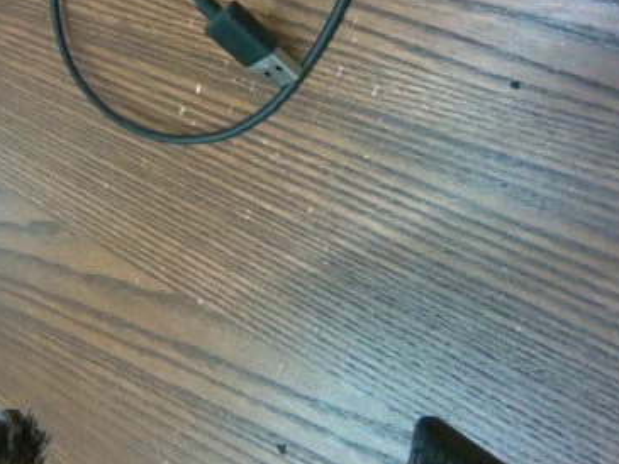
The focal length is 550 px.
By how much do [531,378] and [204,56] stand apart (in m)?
0.146

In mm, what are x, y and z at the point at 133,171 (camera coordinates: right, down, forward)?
(-71, -24, 215)

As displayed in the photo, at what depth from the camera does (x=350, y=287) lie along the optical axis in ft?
0.606

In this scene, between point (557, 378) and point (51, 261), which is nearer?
point (557, 378)

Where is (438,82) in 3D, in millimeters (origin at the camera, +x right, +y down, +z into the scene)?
(35, -42, 162)

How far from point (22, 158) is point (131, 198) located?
6.9 centimetres

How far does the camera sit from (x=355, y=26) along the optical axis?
169 mm

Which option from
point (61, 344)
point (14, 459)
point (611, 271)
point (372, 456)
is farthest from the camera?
point (61, 344)

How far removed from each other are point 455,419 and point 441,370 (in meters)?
0.016

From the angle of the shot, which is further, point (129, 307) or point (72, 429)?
point (72, 429)

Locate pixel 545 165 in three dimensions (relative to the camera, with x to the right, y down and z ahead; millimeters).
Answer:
(61, -18, 155)

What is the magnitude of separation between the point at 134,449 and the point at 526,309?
182 millimetres

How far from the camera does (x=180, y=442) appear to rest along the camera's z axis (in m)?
0.231

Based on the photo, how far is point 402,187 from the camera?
0.562ft

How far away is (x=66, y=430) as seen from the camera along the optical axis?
0.868 ft

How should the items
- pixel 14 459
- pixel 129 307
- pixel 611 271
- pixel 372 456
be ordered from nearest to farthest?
pixel 14 459
pixel 611 271
pixel 372 456
pixel 129 307

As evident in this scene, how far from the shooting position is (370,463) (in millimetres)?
193

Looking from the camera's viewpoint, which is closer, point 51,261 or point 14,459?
point 14,459

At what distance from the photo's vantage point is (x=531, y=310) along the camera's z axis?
0.534ft

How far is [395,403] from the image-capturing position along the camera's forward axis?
0.185m

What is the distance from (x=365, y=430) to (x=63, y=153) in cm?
16.8

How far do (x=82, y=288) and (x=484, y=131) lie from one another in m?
0.180

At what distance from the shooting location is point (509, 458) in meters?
0.173
